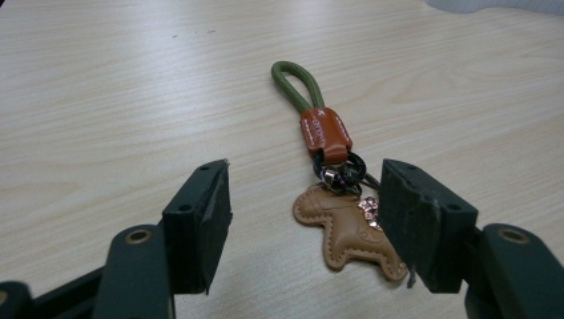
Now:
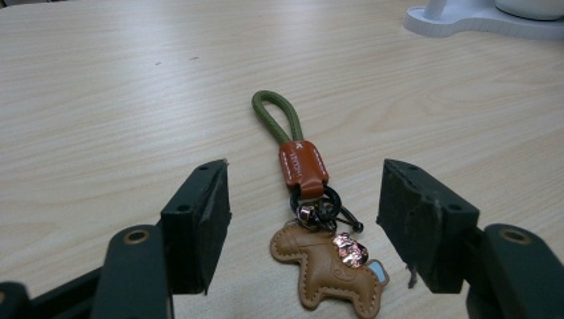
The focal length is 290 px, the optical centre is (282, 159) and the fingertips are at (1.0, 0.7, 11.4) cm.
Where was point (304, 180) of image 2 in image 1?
[328, 146]
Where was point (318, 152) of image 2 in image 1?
[341, 119]
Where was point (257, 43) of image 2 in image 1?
[275, 18]
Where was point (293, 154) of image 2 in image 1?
[315, 121]
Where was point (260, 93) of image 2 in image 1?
[279, 64]
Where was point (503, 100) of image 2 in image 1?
[533, 74]
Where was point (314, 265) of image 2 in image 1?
[339, 227]
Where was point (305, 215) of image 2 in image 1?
[329, 178]
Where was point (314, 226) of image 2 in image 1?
[339, 189]
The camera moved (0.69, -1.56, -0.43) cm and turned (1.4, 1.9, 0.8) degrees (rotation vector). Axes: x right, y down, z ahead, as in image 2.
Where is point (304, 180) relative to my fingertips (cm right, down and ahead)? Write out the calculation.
Match in image 1: (328, 146)
Lens distortion: small
Corrected for the turn = (328, 146) rotated by (-1.4, -1.9, -0.8) degrees = (318, 153)
Shift in y = 153 - 180 = -27 px
Pixels from centre = 153 - 159 = -6 px
Depth = (focal length * move down - pixels from centre * move ahead) / shift = (290 * (-1.56) - (-6) * (-0.43)) / (-27) = (-452.4 - 2.58) / (-27) = -454.98 / (-27) = 16.9 cm
Right of the camera = (x - centre x) * depth / focal length = (304 - 282) * 16.9 / 290 = 1.3 cm
Down from the camera = (y - centre y) * depth / focal length = (180 - 159) * 16.9 / 290 = 1.2 cm
Offset = (right, down, depth) - fingertips = (1.3, 1.2, 16.9) - (1.0, 0.7, 11.4) = (0.3, 0.5, 5.5) cm
Is that point where the fingertips would close? no
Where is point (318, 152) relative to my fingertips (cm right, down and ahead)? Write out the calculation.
Match in image 1: (341, 119)
Lens distortion: small
Corrected for the turn = (341, 119) rotated by (-1.4, -1.9, -0.8) degrees = (330, 126)
Shift in y = 126 - 152 = -26 px
Pixels from centre = 126 - 159 = -33 px
Depth = (focal length * move down - pixels from centre * move ahead) / shift = (290 * (-1.56) - (-33) * (-0.43)) / (-26) = (-452.4 - 14.19) / (-26) = -466.59 / (-26) = 17.9 cm
Right of the camera = (x - centre x) * depth / focal length = (318 - 282) * 17.9 / 290 = 2.2 cm
Down from the camera = (y - centre y) * depth / focal length = (152 - 159) * 17.9 / 290 = -0.4 cm
Offset = (right, down, depth) - fingertips = (2.2, -0.4, 17.9) - (1.0, 0.7, 11.4) = (1.2, -1.1, 6.5) cm
Is that point where the fingertips would close? no
